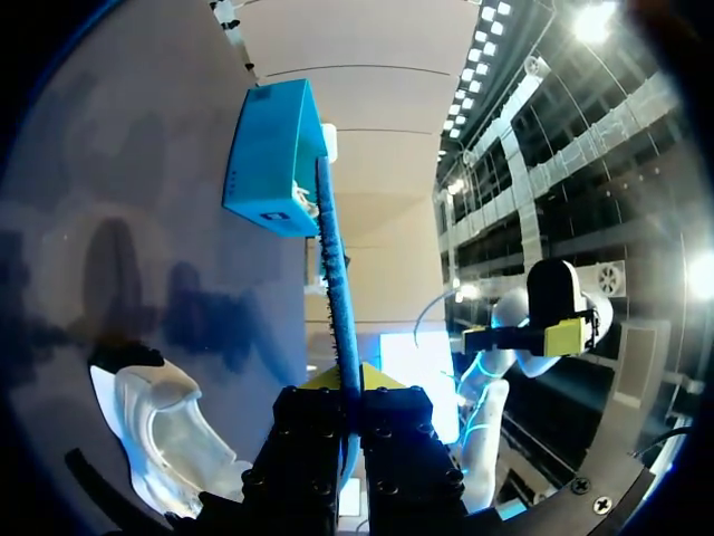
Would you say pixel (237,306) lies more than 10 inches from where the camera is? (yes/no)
Yes.
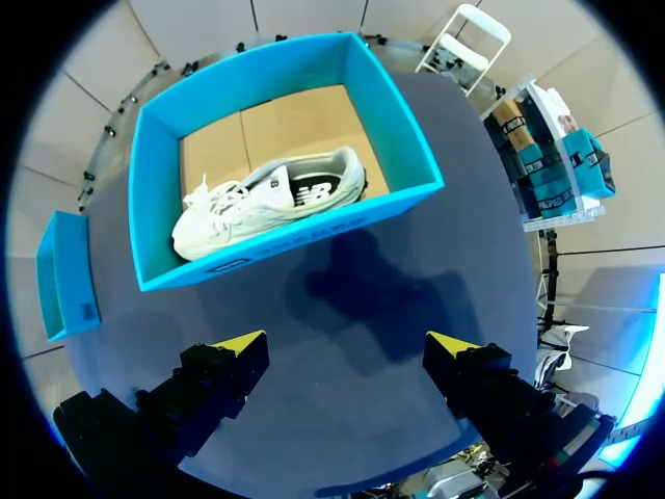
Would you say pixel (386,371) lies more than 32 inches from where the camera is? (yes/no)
No.
